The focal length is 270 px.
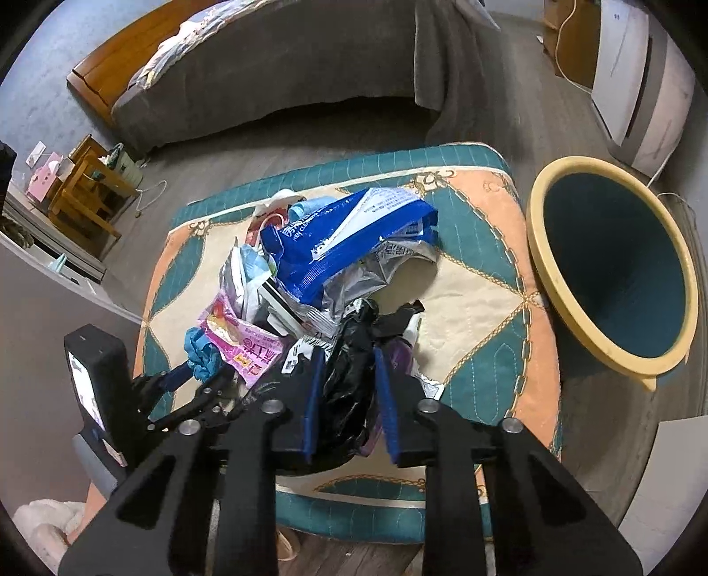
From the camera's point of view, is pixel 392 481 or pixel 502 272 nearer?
pixel 392 481

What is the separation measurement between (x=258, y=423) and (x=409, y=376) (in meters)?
0.056

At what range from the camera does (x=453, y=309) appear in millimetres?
219

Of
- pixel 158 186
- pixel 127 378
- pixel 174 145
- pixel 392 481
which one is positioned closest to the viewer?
pixel 127 378

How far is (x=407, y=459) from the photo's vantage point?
6.2cm

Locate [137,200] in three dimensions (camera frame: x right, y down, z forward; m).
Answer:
(-1.110, -0.468, 1.045)

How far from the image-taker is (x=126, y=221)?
1001mm

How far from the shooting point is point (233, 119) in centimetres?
79.4

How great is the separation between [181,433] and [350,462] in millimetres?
170

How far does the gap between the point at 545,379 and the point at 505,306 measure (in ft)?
0.236

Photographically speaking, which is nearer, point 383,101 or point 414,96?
point 414,96

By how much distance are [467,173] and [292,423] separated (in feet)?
0.974

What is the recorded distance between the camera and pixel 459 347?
0.670ft

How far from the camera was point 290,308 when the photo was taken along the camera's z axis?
20.8 cm

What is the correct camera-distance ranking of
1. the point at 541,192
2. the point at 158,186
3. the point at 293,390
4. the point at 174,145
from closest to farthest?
the point at 293,390
the point at 541,192
the point at 158,186
the point at 174,145

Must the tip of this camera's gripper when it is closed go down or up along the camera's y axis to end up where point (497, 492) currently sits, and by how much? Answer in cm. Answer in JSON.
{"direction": "down", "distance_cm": 2.1}

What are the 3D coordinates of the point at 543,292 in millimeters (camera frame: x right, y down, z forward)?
(170, 2, 198)

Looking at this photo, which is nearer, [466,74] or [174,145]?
[466,74]

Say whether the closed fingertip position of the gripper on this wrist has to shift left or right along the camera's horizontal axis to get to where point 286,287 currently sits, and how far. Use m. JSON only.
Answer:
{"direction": "left", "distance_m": 0.044}

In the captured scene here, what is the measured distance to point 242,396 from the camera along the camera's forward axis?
0.237 meters

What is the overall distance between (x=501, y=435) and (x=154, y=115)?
5.194 feet

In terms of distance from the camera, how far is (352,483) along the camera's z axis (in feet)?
0.596

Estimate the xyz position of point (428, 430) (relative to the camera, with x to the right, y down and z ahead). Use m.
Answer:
(0.022, 0.040, 0.069)

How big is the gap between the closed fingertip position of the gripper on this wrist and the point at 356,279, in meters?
0.078

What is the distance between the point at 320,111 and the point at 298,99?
21.6 cm

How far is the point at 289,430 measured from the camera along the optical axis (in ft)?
0.230

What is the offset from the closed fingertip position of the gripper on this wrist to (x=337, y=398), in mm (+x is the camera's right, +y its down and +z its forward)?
(-6, 9, -22)
